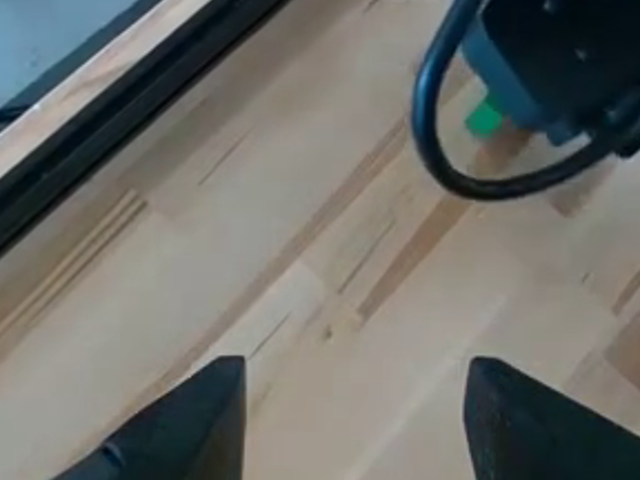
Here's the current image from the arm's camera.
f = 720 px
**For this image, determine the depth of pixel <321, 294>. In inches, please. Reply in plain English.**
Measured from the camera, pixel <321, 294> is 13.3 in away.

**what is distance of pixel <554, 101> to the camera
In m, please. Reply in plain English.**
From the viewpoint of this photo, pixel <554, 101> is 0.221 m away.

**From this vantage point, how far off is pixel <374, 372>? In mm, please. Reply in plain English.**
Along the camera's viewing axis, pixel <374, 372> is 331 mm out.

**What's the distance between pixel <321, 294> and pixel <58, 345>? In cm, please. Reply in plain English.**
The real-world distance between pixel <321, 294> and pixel <58, 345> is approximately 12.0 cm.

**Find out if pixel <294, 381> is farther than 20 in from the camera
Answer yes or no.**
No

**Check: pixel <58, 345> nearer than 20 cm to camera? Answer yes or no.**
No

